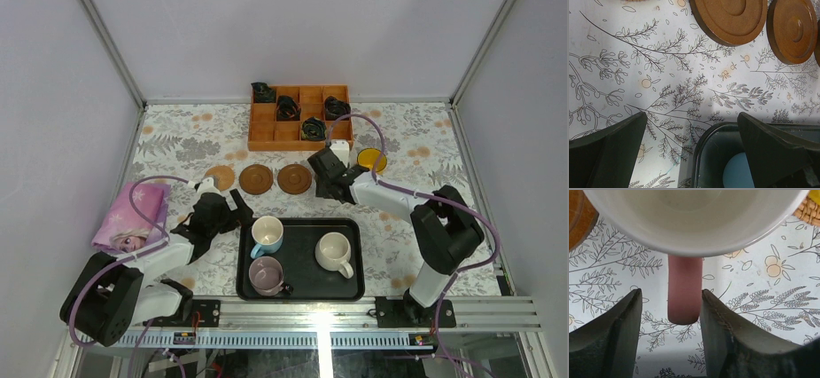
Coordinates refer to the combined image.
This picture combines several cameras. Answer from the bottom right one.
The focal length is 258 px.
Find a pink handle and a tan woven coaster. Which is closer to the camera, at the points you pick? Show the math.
Pink handle: at (685, 290), depth ≈ 10.9 cm
Tan woven coaster: at (817, 213), depth ≈ 18.4 cm
Comparison: 10.9 < 18.4
Closer: pink handle
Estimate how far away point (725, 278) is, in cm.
20.0
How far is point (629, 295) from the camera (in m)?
0.136
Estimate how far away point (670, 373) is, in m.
0.215
